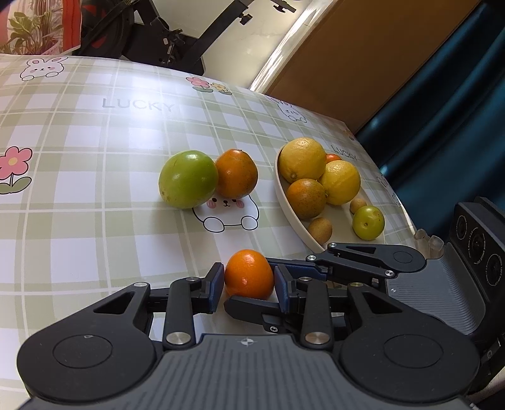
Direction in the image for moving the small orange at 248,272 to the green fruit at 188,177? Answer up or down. up
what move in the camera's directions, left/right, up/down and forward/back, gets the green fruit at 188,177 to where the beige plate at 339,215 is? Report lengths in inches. right 6.6 inches, then down 1.1 inches, then forward 5.5 inches
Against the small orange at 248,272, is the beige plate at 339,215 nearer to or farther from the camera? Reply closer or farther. farther
